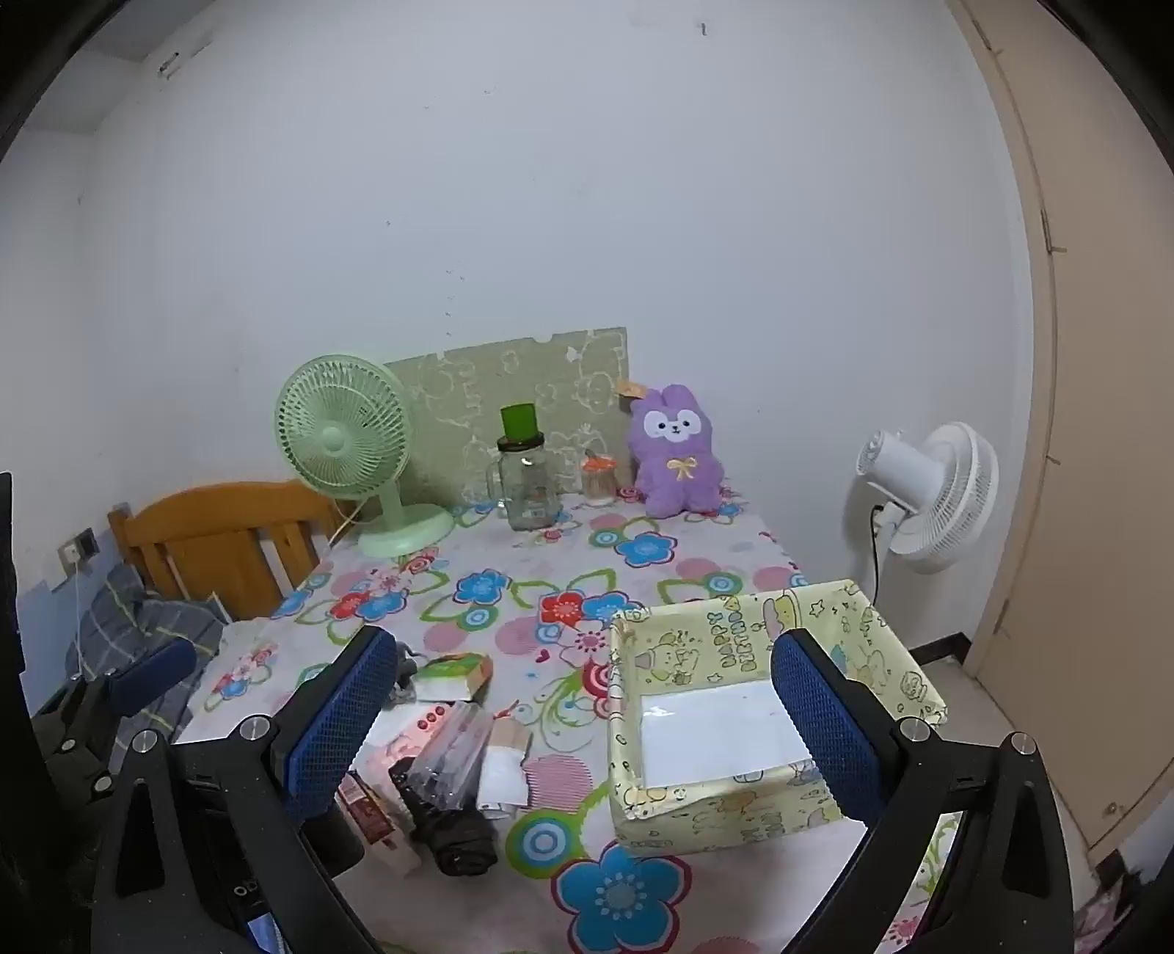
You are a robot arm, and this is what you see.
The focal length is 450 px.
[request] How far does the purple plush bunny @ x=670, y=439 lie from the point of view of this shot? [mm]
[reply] roughly 677mm
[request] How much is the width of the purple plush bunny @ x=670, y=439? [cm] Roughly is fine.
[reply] roughly 12cm
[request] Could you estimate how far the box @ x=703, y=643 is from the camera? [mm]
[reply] roughly 322mm
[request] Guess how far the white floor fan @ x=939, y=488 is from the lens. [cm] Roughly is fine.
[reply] roughly 61cm
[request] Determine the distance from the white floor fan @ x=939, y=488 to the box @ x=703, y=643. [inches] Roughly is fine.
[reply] roughly 24in
